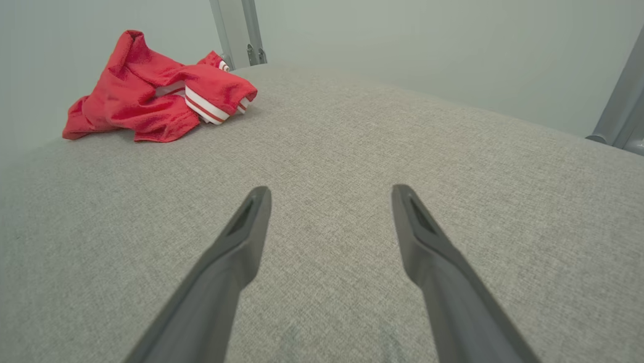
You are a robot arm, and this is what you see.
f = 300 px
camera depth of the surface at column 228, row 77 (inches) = 12.9
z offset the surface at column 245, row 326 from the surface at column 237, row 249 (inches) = 3.3
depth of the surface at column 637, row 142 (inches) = 18.9
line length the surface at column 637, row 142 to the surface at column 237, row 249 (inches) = 26.8
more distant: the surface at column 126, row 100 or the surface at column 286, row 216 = surface at column 126, row 100
